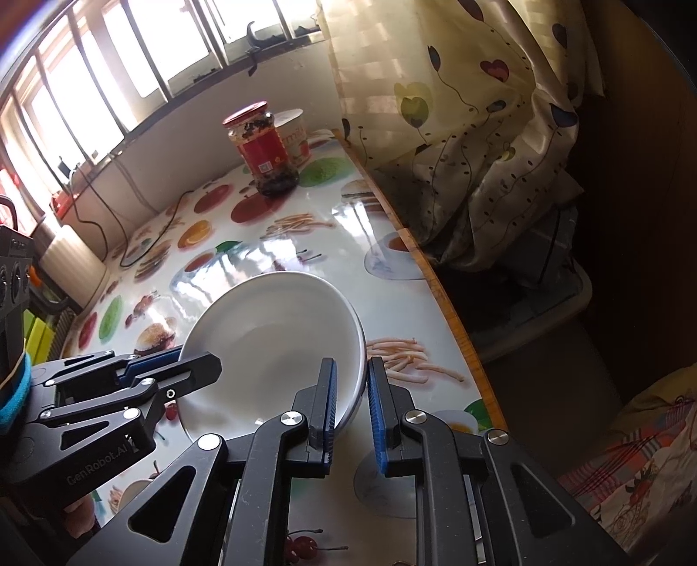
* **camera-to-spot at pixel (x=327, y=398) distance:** 90 millimeters
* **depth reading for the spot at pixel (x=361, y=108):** 375 millimeters
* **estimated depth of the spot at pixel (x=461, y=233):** 406 millimeters
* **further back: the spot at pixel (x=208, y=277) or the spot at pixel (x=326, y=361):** the spot at pixel (x=208, y=277)
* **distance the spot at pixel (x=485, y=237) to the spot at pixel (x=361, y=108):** 301 millimeters
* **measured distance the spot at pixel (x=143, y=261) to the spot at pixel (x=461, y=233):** 576 millimeters
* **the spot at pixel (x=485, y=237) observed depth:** 382 millimeters
